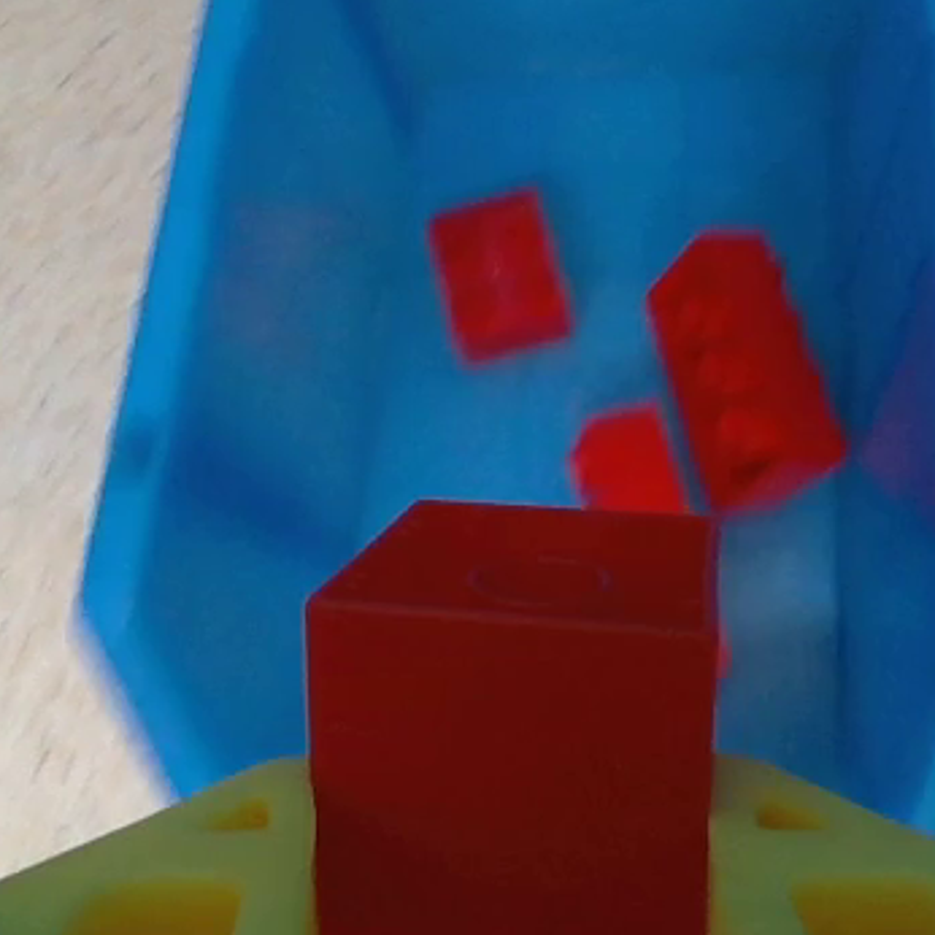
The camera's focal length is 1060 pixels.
How wide is the square red plastic brick near (490, 249), so I know how far to open the claw in centimeters? Return JSON. -> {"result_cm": 3.1}
Checking: how far is the square red plastic brick near (490, 249) from my camera right now in centimeters? Return JSON. -> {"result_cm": 29.0}
